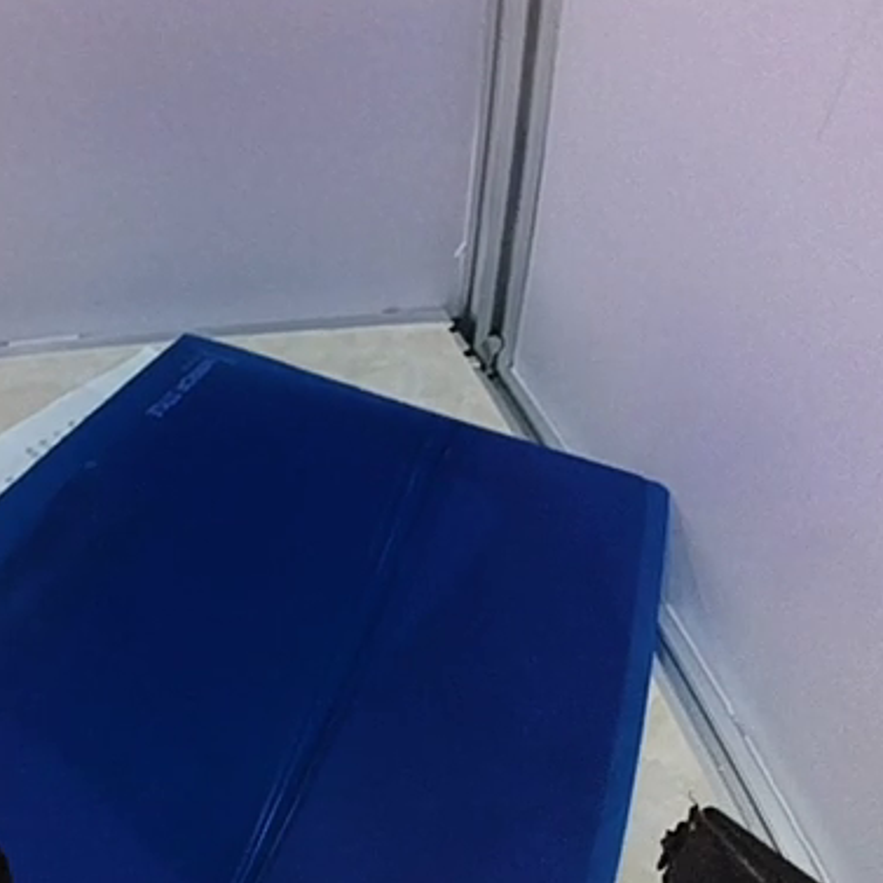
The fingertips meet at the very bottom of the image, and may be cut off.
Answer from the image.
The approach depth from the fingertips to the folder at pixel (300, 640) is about fourteen centimetres.
